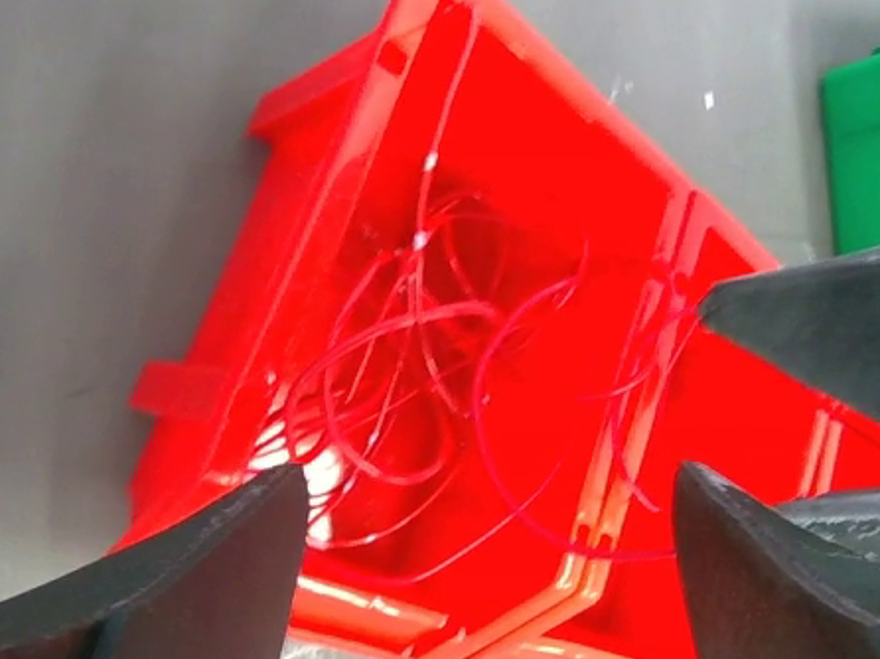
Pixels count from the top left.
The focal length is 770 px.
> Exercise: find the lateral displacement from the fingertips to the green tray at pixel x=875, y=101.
Estimate: 21.8 cm to the right.
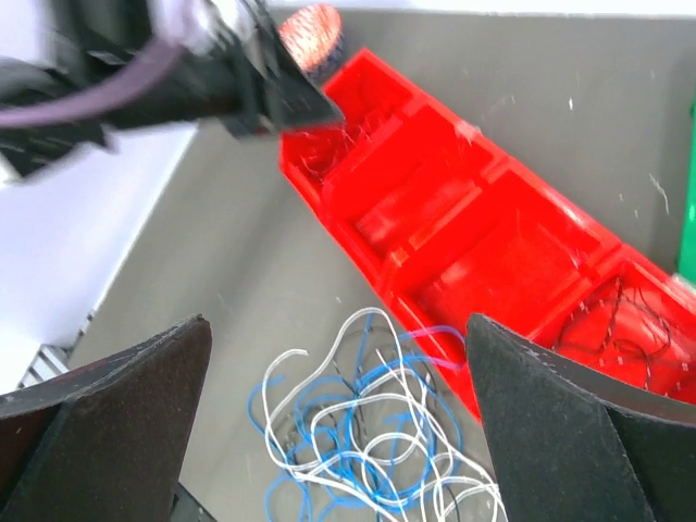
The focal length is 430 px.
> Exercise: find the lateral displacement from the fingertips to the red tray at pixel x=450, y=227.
Estimate: 10.0 cm to the right.
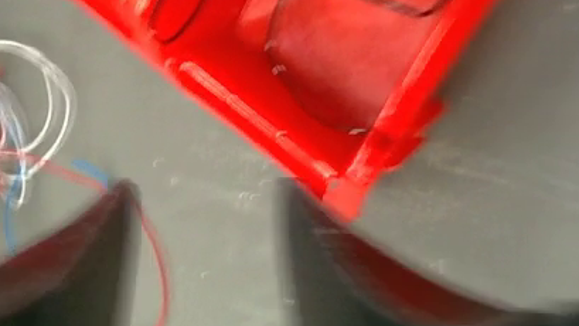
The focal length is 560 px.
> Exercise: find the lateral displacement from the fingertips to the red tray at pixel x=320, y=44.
Estimate: 5.2 cm to the right.
